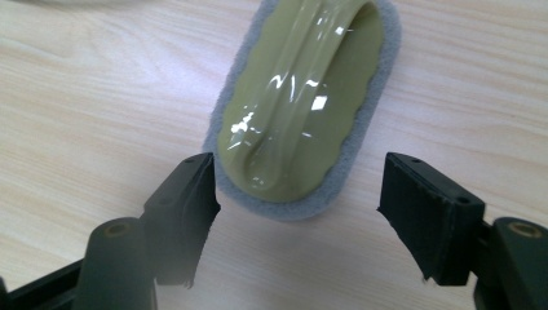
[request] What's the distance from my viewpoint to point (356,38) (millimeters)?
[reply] 136 millimeters
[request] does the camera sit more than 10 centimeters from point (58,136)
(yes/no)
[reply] yes
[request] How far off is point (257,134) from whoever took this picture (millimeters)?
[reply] 128 millimeters
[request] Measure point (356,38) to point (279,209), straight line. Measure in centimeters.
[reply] 9.4 centimeters
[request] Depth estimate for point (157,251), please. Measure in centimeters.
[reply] 6.9 centimeters
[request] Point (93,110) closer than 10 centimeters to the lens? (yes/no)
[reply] no
